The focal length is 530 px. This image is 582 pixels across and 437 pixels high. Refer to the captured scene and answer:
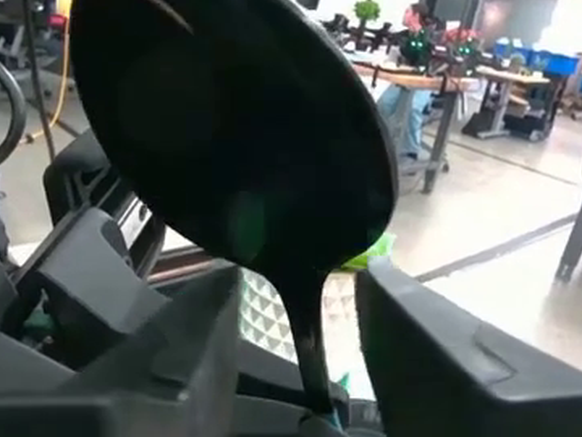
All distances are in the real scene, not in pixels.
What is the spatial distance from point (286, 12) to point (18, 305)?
91 mm

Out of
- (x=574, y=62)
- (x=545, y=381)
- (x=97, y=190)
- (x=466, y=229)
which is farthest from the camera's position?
(x=574, y=62)

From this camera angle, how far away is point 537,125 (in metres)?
5.406

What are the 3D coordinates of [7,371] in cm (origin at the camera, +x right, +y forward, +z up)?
(-5.6, 10.1, -3.0)

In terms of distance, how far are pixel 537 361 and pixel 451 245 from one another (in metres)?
3.032

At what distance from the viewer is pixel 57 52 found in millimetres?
3144

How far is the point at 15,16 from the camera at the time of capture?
9.272 feet

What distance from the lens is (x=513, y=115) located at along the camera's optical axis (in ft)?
17.905

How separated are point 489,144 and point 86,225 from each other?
5.637 m

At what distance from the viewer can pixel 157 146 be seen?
0.123 meters

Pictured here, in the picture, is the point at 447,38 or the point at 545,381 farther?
the point at 447,38

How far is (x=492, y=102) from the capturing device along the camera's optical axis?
17.699 feet

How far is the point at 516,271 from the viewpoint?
2823 mm

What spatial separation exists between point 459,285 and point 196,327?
2.629m

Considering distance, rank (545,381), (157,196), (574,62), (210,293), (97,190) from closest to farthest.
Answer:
(545,381) < (210,293) < (157,196) < (97,190) < (574,62)

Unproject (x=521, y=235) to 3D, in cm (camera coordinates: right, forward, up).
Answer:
(140.7, 328.4, -10.0)

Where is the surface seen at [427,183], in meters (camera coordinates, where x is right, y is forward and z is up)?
(0.959, 3.745, 0.250)

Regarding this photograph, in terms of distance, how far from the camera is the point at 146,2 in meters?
0.098

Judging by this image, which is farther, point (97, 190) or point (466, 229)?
point (466, 229)

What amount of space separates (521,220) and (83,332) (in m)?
3.747

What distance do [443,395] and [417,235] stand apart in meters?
3.013

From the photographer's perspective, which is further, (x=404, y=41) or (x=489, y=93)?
(x=489, y=93)

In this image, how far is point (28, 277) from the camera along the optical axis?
0.124 metres
